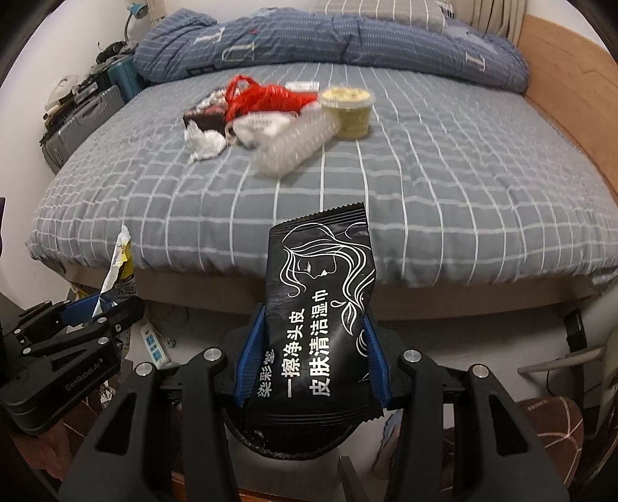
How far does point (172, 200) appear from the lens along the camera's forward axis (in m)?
0.266

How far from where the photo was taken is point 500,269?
240 mm

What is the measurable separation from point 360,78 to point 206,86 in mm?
514

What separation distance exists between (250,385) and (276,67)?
37.82 inches

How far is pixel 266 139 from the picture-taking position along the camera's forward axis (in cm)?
30.6

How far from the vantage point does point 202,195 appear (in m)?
0.265

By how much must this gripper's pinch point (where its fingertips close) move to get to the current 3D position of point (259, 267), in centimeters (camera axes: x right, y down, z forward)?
(-6.2, -2.0, 12.9)

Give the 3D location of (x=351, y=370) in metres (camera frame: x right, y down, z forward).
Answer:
(0.015, 0.049, 0.090)

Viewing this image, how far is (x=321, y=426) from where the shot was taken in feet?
0.257

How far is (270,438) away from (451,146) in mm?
626

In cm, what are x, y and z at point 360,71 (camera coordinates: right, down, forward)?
(15.8, -62.5, 64.1)

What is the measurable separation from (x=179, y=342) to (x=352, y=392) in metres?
0.786

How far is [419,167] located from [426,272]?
14.7cm

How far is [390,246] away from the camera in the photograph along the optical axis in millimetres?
244

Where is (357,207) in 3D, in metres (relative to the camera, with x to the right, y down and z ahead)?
(0.025, -0.027, 0.138)

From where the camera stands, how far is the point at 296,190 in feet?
0.838

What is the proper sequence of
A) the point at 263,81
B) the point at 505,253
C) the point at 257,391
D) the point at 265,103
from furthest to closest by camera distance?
the point at 263,81 > the point at 265,103 > the point at 505,253 > the point at 257,391

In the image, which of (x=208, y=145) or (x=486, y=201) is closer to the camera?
(x=486, y=201)

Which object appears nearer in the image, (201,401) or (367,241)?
(201,401)

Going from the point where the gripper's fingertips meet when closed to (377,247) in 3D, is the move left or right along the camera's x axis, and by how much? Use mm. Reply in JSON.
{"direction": "right", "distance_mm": 66}

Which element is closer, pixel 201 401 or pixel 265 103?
pixel 201 401

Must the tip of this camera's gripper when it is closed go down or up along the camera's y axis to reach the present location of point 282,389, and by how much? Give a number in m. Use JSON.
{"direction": "down", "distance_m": 0.021}

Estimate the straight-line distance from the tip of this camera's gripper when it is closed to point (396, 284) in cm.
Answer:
16.9

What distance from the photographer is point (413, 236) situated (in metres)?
0.241

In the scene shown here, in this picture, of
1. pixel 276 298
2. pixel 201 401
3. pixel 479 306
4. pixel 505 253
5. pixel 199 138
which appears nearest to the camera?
pixel 201 401

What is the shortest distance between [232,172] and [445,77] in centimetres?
100.3

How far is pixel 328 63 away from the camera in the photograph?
0.699 m
